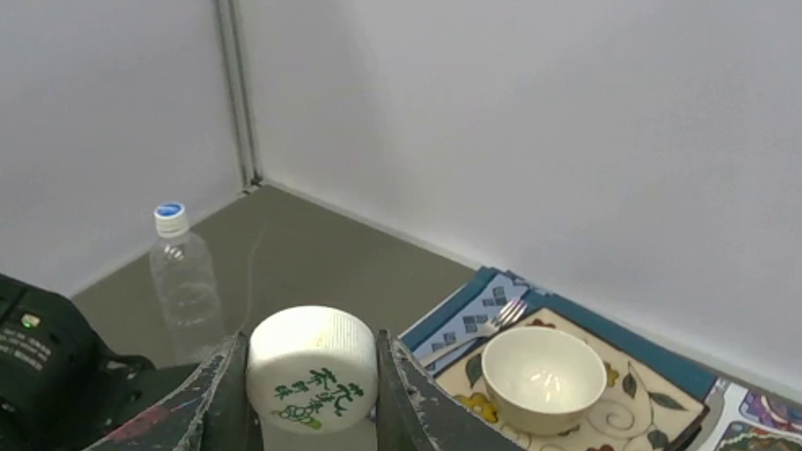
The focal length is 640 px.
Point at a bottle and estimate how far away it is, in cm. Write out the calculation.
Location: (181, 262)
Opposite edges: (154, 288), (213, 276)
Apparent size = sqrt((213 - 154)^2 + (288 - 276)^2) = 60 px
True size: about 6.2 cm
Depth = focal length * true size / apparent size = 640 * 6.2 / 60 = 66.1 cm
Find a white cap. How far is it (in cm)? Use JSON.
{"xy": [171, 218], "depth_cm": 62.2}
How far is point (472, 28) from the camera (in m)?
0.74
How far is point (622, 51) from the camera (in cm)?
64.5
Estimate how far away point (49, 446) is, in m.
0.30
